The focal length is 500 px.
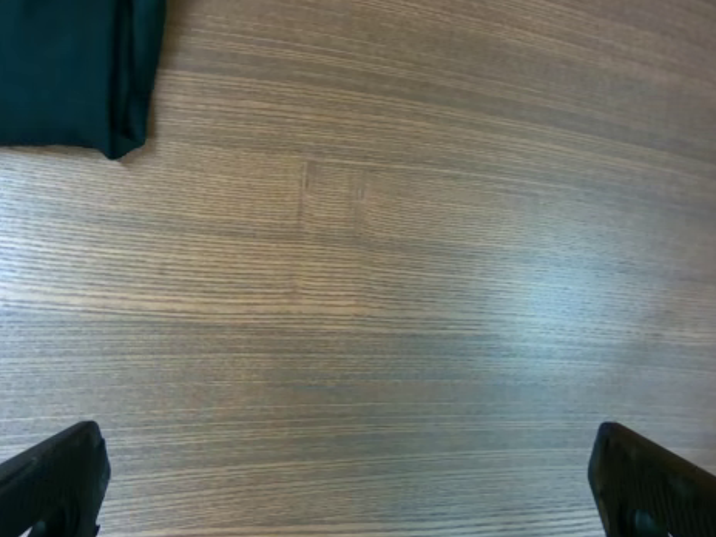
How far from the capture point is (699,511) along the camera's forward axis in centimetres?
6.7

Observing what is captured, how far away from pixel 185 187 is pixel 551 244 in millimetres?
251

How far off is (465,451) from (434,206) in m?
0.166

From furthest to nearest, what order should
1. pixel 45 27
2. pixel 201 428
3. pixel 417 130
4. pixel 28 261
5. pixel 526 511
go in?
1. pixel 526 511
2. pixel 417 130
3. pixel 201 428
4. pixel 28 261
5. pixel 45 27

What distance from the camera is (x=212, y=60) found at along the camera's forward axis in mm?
287

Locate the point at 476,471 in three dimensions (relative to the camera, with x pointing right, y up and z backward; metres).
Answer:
(0.080, -0.138, -0.341)

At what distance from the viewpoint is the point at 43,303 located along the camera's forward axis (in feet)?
0.849

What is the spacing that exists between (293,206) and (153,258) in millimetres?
85

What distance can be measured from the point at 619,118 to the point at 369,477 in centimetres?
32.0

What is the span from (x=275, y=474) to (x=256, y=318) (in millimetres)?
94

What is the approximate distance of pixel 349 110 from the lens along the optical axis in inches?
12.34

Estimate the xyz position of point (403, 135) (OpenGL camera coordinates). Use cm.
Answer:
(2.9, 8.6, -32.5)

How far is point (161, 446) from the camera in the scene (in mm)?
277

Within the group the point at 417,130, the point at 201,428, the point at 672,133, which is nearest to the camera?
the point at 201,428

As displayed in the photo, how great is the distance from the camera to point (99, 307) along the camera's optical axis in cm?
26.7

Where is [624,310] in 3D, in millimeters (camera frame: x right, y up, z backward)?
(203, -32, -382)

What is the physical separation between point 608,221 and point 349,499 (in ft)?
0.895

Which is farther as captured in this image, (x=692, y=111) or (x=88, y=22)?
(x=692, y=111)

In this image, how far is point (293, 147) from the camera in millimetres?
302

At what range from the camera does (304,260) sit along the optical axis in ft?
0.997

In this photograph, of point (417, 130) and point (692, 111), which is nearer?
point (417, 130)

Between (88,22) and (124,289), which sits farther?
(124,289)

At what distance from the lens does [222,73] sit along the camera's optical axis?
28.9 centimetres
